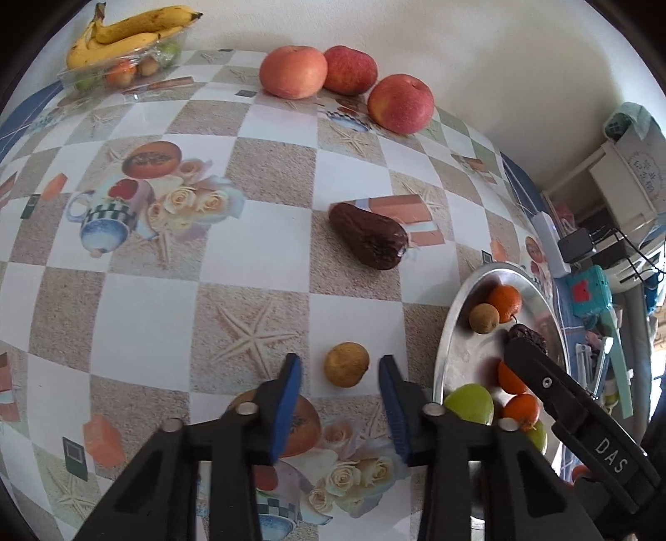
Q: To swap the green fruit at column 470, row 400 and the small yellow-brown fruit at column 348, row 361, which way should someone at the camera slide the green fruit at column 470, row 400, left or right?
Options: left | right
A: left
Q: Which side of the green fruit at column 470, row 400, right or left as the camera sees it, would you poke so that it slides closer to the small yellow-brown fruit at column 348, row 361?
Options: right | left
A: right
